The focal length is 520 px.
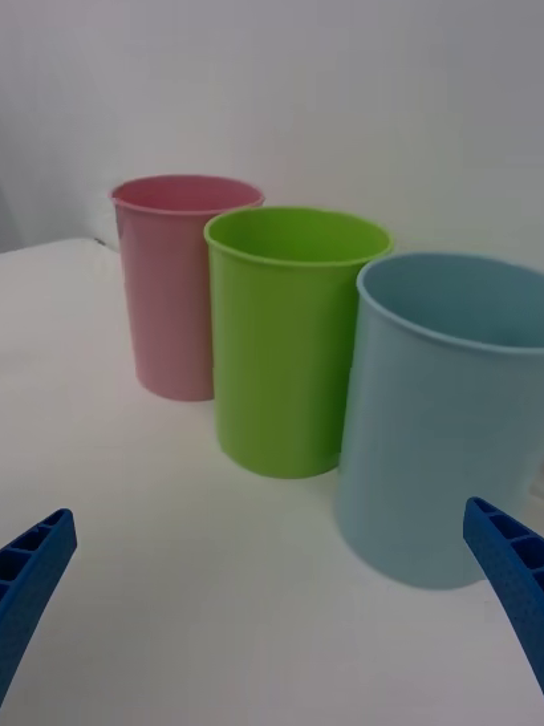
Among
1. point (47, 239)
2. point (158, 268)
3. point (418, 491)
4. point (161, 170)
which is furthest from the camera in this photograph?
point (47, 239)

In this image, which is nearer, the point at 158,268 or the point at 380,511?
the point at 380,511

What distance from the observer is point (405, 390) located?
0.332 meters

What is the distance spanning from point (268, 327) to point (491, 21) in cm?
31.6

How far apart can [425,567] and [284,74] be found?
1.752ft

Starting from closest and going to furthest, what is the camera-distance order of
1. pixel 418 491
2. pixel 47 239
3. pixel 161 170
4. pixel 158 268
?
pixel 418 491, pixel 158 268, pixel 161 170, pixel 47 239

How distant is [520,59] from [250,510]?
1.458 ft

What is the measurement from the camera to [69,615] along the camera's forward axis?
37.2 cm

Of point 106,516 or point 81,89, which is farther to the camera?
point 81,89

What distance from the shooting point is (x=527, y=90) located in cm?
43.4

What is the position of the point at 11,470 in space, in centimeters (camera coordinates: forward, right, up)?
(49.4, -25.1, -10.4)

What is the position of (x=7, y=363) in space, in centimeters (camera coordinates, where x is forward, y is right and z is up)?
(65.8, -33.7, 0.0)

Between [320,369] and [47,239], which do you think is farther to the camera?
[47,239]

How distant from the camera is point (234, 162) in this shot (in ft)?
2.299

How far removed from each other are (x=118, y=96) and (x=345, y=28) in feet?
1.519

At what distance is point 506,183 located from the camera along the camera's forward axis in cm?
46.9

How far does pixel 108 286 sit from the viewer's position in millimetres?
880

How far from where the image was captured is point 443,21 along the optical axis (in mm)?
460

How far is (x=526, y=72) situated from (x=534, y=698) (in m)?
0.472

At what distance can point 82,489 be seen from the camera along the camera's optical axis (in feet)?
1.575

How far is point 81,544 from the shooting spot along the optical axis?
0.426m

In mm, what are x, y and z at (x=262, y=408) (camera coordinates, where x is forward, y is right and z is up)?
(466, -9, -40)

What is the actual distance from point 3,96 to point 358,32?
0.976 meters
